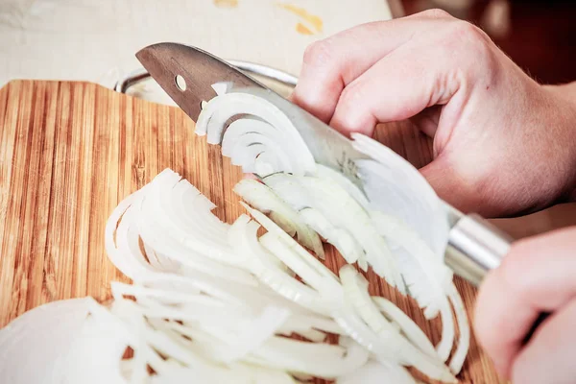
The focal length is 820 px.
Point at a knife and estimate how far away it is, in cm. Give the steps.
Pixel: (318, 137)
Edges: (151, 45), (502, 255)
Size in pixels = √((502 − 151)² + (255 − 45)²) = 409 px
Actual size ≈ 20.3 cm
Depth = focal length × actual size ÷ size in pixels = 820 × 20.3 ÷ 409 = 40.7 cm
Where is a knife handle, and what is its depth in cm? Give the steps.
Pixel: (475, 248)
Edges: (462, 276), (487, 221)
Size in pixels = √((487 − 462)² + (276 − 221)²) = 60 px
Actual size ≈ 2.7 cm
Depth = focal length × actual size ÷ size in pixels = 820 × 2.7 ÷ 60 = 36.9 cm
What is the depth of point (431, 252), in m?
0.383
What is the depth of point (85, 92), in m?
0.464
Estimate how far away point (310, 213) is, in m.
0.428
